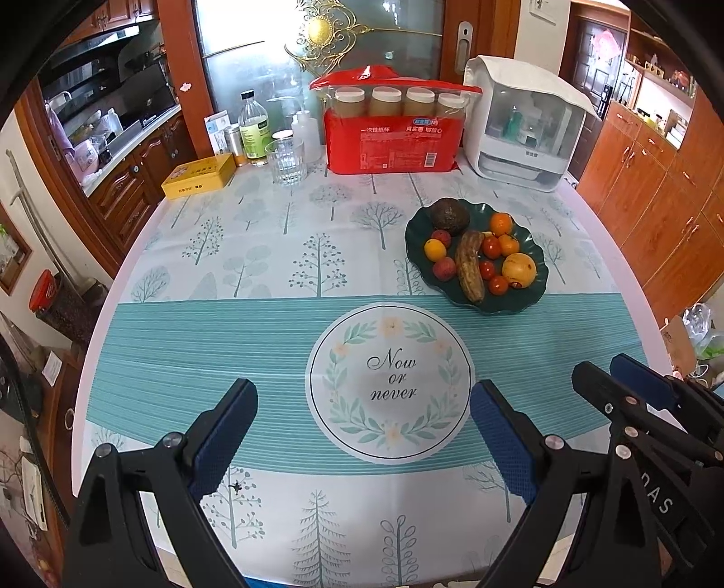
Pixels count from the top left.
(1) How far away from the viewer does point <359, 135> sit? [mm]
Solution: approx. 460 mm
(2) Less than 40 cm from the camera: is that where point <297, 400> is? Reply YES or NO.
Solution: YES
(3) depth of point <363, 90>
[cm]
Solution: approx. 40 cm
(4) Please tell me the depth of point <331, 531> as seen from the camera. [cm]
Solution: approx. 22 cm
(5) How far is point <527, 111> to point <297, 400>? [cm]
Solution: approx. 68 cm
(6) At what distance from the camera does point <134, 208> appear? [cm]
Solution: approx. 110 cm
